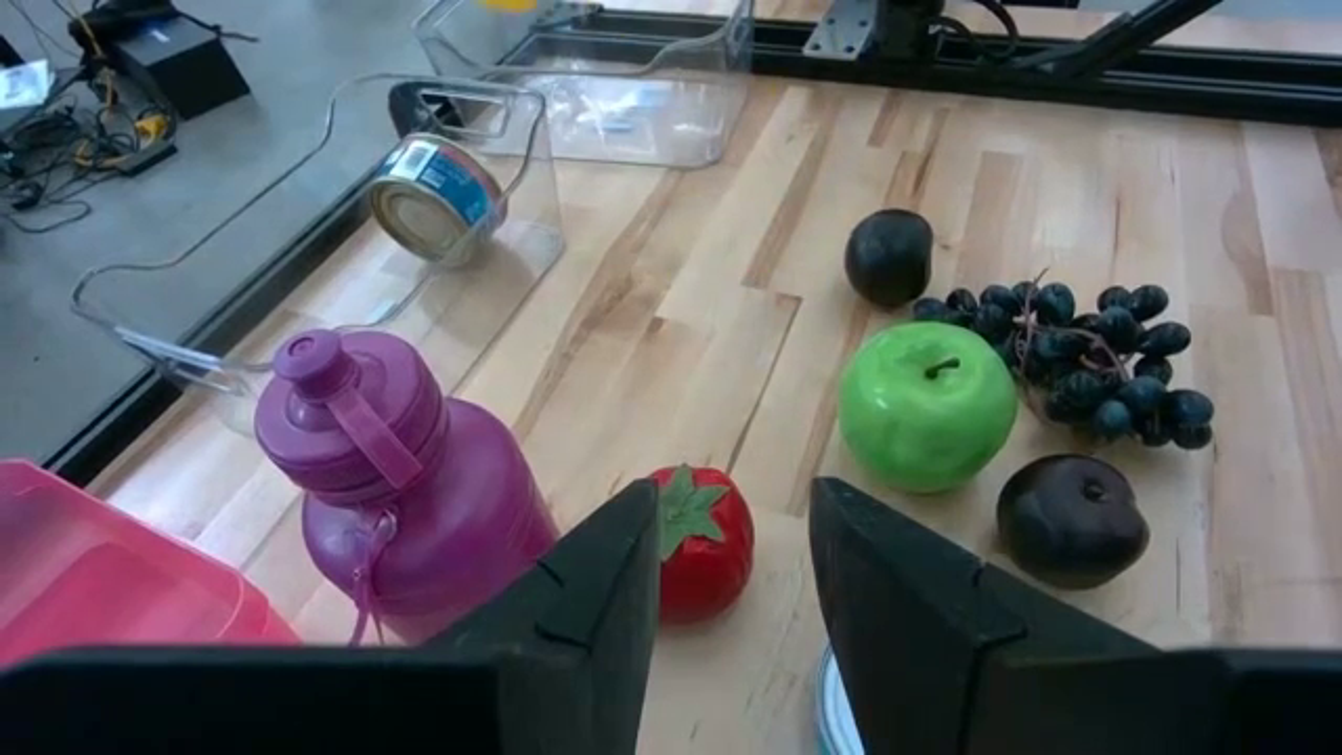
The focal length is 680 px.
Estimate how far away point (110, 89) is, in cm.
275.0
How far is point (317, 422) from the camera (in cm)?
17.1
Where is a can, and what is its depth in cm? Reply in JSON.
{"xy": [435, 191], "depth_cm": 43.3}
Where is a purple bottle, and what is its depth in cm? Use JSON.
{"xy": [426, 514], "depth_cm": 19.6}
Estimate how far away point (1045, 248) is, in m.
0.45
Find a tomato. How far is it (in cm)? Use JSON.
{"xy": [705, 514], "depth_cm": 28.1}
